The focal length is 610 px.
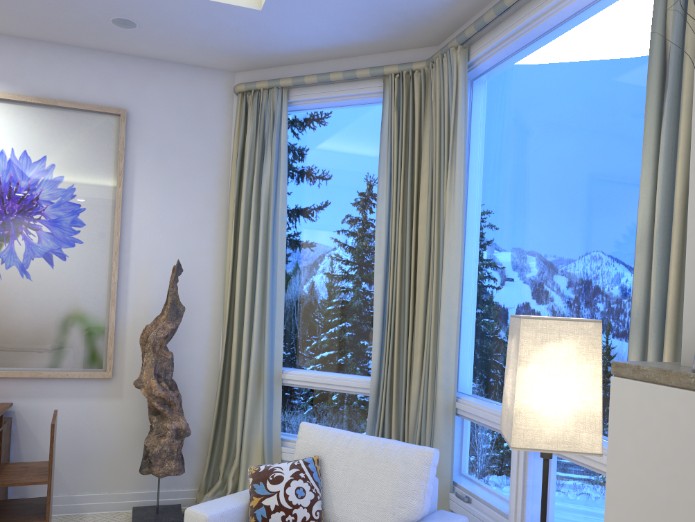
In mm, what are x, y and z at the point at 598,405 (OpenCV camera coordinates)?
(588, 338, 1421)

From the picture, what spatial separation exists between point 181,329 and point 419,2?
2.09m

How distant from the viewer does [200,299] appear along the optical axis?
349 centimetres

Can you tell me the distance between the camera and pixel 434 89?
116 inches

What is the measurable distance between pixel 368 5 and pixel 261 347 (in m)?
1.79

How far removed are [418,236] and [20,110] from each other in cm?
217

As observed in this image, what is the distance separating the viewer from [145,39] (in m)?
3.21

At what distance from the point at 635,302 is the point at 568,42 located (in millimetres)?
1089

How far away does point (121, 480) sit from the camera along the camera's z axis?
10.9 feet

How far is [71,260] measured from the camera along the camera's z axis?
3.28 meters

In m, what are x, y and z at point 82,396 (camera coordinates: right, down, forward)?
(-1.43, 0.73, 3.27)

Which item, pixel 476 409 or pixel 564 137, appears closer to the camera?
pixel 564 137

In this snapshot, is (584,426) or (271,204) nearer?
(584,426)

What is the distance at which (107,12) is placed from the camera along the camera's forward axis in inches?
115

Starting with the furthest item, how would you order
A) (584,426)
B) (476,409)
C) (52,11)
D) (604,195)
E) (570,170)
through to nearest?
(52,11) → (476,409) → (570,170) → (604,195) → (584,426)

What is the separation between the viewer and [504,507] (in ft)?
7.47

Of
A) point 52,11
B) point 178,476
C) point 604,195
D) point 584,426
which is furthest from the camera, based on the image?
point 178,476

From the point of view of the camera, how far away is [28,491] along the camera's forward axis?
317cm

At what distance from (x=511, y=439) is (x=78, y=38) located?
2.98m

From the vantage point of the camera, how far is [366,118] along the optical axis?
10.9 feet

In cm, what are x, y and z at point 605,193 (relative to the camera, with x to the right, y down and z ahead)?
(83, -22, 199)

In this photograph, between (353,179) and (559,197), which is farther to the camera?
(353,179)

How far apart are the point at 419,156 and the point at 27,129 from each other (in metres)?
2.04
